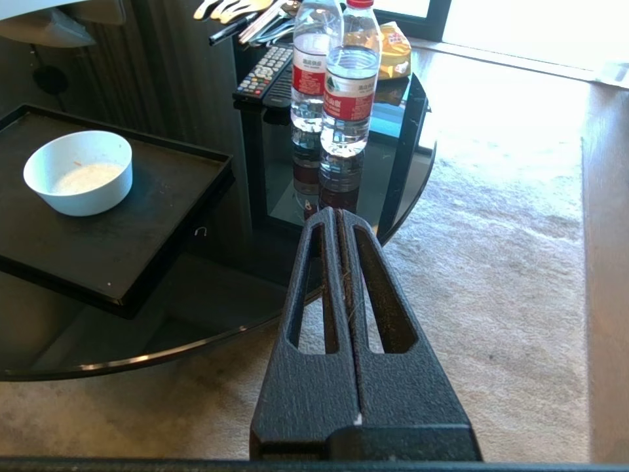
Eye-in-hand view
depth of the dish at (78,172)
a) 109.0 cm
b) 53.2 cm
b)

Please tell me the depth of pixel (502,63) as seen from the camera.
a) 254.5 cm
b) 172.1 cm
b)

How far apart are pixel (579,77) and the dish at (78,172) in real space, point to point?
a) 1232.2 cm
b) 346.0 cm
c) 652.9 cm
d) 183.3 cm
d)

How far apart, point to point, are pixel (441,257) and pixel (44,215)?
a) 55.2 cm
b) 83.9 cm
b)

